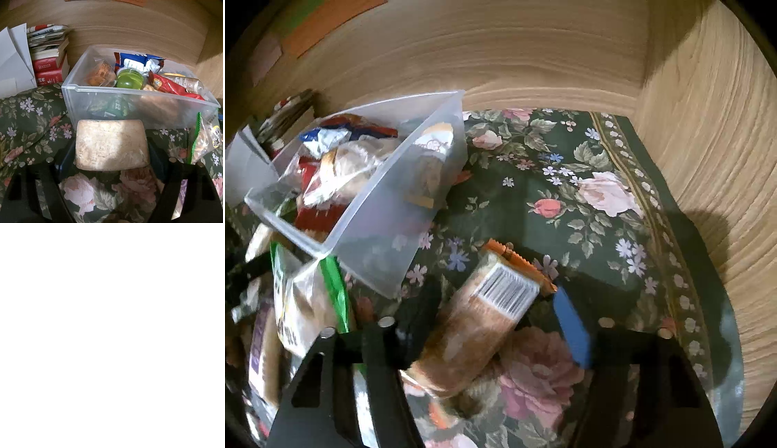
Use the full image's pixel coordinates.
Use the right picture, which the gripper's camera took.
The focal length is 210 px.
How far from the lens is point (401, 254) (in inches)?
5.08

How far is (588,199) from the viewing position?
0.153 meters

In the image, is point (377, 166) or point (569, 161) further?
point (569, 161)

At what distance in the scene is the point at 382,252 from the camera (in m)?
0.108

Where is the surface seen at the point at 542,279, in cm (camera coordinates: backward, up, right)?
(-11.3, -2.8, 2.5)

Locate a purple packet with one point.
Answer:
(260, 348)

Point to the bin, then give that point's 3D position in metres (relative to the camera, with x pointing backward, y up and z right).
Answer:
(380, 220), at (-0.099, 0.004, -0.059)

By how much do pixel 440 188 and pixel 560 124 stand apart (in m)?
0.161

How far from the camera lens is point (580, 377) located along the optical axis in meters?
0.085

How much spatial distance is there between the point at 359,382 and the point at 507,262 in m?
0.121

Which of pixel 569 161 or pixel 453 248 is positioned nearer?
pixel 453 248

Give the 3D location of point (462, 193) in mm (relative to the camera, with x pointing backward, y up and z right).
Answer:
(-173, 29, -27)

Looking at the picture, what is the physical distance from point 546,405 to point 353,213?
0.128m

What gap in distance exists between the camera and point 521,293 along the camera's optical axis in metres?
0.101

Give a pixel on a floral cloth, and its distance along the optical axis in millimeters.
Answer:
[570,193], 159 millimeters

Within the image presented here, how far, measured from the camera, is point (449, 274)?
133 mm

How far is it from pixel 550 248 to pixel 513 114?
0.179m

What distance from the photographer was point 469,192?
17.2cm

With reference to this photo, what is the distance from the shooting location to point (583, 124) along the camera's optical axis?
21.9 centimetres

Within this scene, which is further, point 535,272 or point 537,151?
point 537,151
